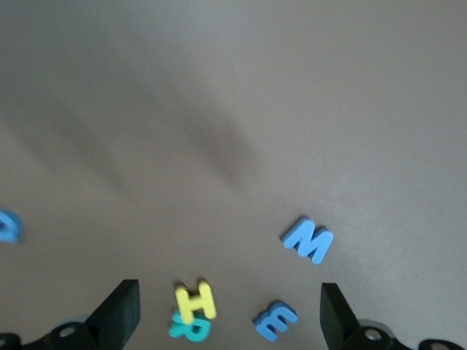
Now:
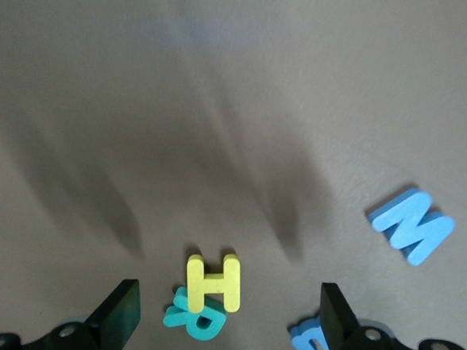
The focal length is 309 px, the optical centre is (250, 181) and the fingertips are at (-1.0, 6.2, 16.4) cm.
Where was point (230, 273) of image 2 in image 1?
[204, 293]
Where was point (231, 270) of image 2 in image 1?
[204, 291]
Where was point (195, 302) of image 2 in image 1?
[186, 317]
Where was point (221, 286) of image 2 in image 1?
[201, 303]
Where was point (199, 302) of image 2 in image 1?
[189, 316]
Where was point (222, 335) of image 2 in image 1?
[210, 335]
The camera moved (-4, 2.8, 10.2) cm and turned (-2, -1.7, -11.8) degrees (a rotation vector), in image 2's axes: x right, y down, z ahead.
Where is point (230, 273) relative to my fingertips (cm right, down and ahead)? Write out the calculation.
Same point in image 1: (204, 293)
Lens distortion: small
Without the rotation = (204, 293) rotated by (2, 1.7, 11.8) degrees = (193, 270)
Disparity in x = 193 - 230 = -37 px
Pixels from centre = 193 - 250 = -57 px
Depth = (focal length × move right - pixels from centre × move ahead) / disparity = (309 × (-4) - (-57) × 10.2) / (-37) = (-1236 - (-581.4)) / (-37) = -654.6 / (-37) = 17.7 cm
Right of the camera = (x - centre x) × depth / focal length = (230 - 250) × 17.7 / 309 = -1.1 cm
Down from the camera = (y - centre y) × depth / focal length = (273 - 181) × 17.7 / 309 = 5.3 cm
From the fingertips = (right, down, depth) - fingertips = (-1.1, 5.3, 17.7) - (-1.0, 6.2, 16.4) = (-0.1, -0.9, 1.3) cm
If I closed now, would that point be between the fingertips? maybe
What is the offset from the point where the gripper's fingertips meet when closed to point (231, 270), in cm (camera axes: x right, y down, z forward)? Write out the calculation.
Same point in image 1: (204, 291)
Lens distortion: small, but the shift is too small to rely on once the turn is undone
Depth by eye ≈ 17.3 cm
Right of the camera = (x - centre x) × depth / focal length = (231 - 250) × 17.3 / 309 = -1.1 cm
Down from the camera = (y - centre y) × depth / focal length = (270 - 181) × 17.3 / 309 = 5.0 cm
From the fingertips = (right, down, depth) - fingertips = (-1.1, 5.0, 17.3) - (-1.0, 6.2, 16.4) = (-0.1, -1.2, 0.9) cm
If I closed now, would that point be between the fingertips? maybe
